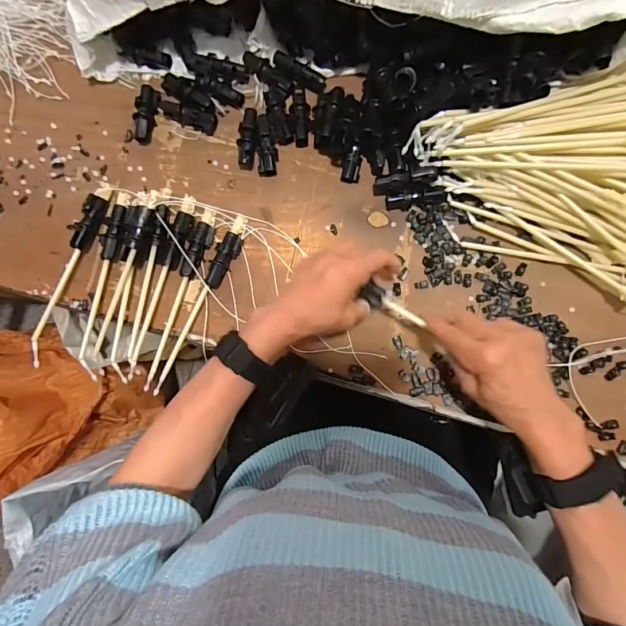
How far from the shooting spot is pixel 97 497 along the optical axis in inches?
10.58

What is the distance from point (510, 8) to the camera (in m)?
0.34

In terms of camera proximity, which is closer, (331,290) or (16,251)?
(331,290)

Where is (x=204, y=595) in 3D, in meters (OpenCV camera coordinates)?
(-0.057, 0.148, 0.196)

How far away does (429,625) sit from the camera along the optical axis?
0.594ft

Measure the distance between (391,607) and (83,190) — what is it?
0.53 m

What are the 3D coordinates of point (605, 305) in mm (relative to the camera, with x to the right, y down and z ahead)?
(323, -8, 416)

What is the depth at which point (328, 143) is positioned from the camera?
1.385ft

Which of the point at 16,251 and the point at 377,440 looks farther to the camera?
the point at 16,251

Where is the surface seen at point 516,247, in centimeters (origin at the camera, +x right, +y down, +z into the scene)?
(23.0, -7.4, 42.8)

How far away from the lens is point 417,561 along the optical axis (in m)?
0.21

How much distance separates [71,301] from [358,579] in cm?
44.0

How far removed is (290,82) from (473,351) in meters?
0.38

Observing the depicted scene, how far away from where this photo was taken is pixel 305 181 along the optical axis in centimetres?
46.1

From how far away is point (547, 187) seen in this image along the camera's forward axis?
39.8 cm

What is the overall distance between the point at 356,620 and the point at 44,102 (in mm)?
625

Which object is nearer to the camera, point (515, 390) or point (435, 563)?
point (435, 563)

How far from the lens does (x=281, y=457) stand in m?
0.41

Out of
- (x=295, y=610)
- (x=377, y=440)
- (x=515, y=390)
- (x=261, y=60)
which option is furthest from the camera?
(x=261, y=60)

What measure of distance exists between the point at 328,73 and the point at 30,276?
1.439ft

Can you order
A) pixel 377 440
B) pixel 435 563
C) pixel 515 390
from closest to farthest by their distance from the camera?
pixel 435 563
pixel 515 390
pixel 377 440

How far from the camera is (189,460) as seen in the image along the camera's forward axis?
1.044ft

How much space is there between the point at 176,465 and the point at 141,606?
4.97 inches
